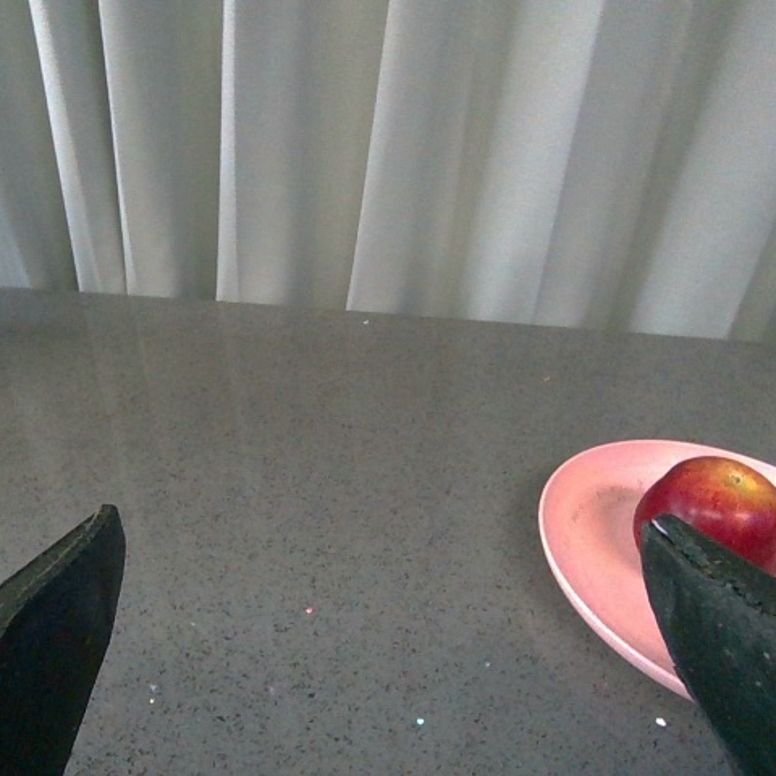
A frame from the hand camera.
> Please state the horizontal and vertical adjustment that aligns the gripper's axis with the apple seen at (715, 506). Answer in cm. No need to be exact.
22 to the right; 17 down
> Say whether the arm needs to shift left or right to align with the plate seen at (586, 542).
right
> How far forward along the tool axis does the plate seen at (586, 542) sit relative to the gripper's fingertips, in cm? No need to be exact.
24
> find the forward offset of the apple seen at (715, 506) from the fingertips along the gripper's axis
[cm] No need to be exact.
21
